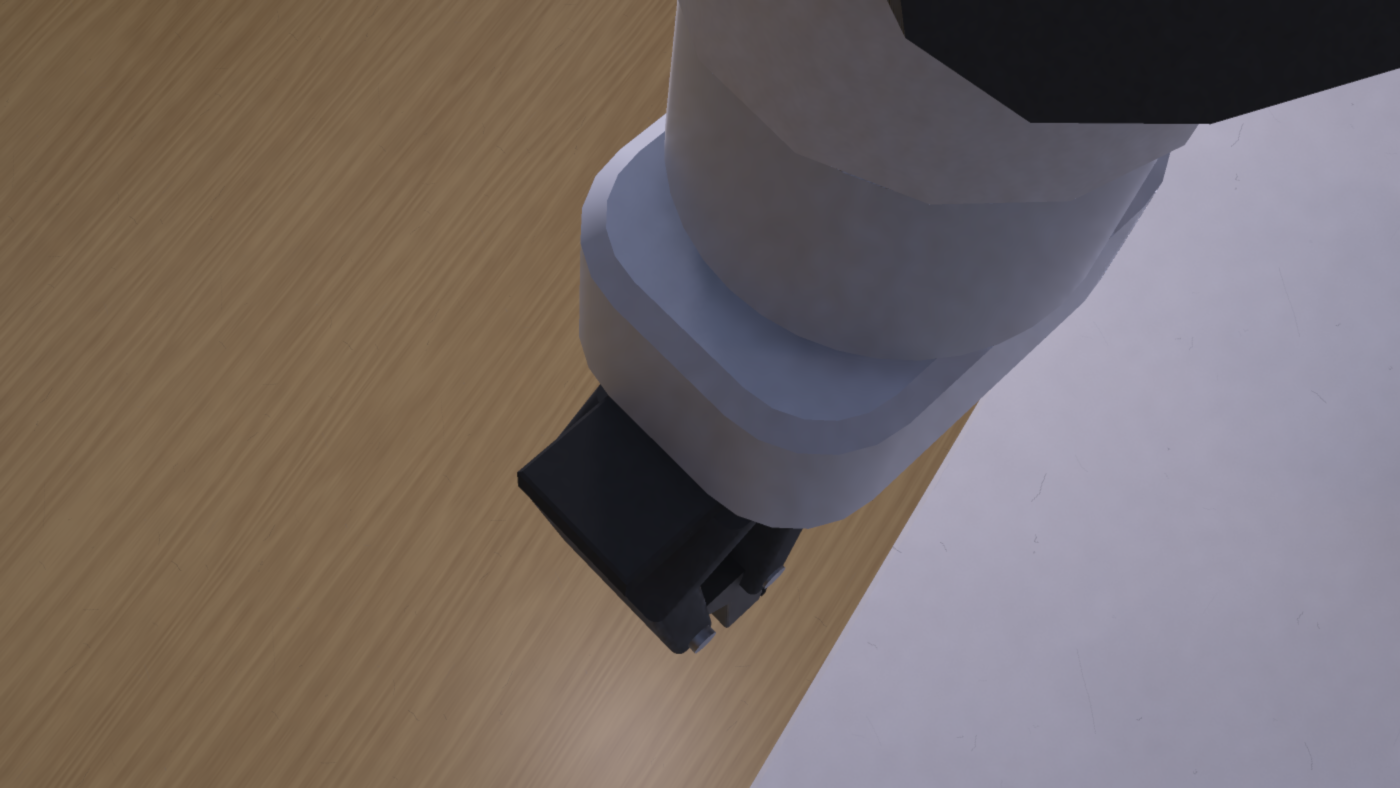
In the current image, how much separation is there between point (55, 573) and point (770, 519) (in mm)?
1129

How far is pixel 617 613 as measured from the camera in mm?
1223

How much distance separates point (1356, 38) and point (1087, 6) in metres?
0.026

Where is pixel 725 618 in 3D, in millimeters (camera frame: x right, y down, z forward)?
(4, 37, 283)

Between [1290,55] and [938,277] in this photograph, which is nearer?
[1290,55]

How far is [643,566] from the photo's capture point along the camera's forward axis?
8.28 inches

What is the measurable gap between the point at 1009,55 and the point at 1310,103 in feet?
1.996

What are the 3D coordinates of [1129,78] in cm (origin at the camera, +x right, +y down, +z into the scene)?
(2.6, -1.9, 10.4)

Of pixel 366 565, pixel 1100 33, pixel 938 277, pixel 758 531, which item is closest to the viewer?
pixel 1100 33

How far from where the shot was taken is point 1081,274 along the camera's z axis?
7.28 inches

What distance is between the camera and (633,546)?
0.211 m

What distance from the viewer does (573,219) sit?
4.453ft

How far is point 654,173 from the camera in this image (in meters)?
0.196

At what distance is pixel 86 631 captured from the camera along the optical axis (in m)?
1.209

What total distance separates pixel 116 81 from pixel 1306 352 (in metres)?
1.082

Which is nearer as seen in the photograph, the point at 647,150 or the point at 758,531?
the point at 647,150

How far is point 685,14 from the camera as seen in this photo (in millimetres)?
155

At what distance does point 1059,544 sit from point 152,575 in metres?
0.833

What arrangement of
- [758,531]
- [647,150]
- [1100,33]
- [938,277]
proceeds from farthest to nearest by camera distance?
[758,531] > [647,150] > [938,277] > [1100,33]

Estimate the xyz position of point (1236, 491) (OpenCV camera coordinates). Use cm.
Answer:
(18.6, 3.4, 58.9)

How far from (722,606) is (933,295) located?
4.24 inches

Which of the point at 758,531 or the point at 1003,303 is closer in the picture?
the point at 1003,303

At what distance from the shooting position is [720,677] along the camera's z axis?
3.955 ft
